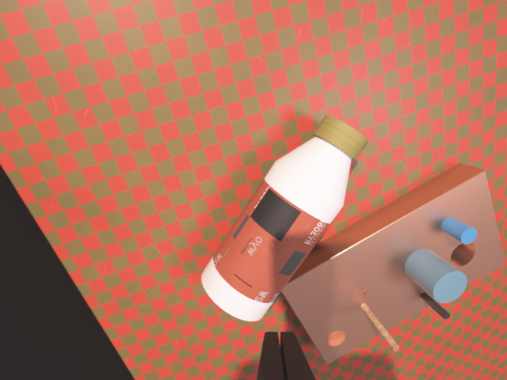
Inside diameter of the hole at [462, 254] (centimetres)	2.1
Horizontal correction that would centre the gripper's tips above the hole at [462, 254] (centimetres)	17.9
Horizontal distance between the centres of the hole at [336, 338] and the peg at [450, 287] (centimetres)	8.7
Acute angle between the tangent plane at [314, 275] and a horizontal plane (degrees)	0
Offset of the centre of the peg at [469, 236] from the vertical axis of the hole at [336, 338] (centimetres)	12.2
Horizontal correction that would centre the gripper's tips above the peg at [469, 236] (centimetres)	15.6
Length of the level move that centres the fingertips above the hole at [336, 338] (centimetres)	13.1
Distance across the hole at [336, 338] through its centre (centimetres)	1.5
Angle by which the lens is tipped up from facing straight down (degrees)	21
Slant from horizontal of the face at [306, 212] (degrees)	9
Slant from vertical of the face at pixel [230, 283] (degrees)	53
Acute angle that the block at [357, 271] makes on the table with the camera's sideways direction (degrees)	28
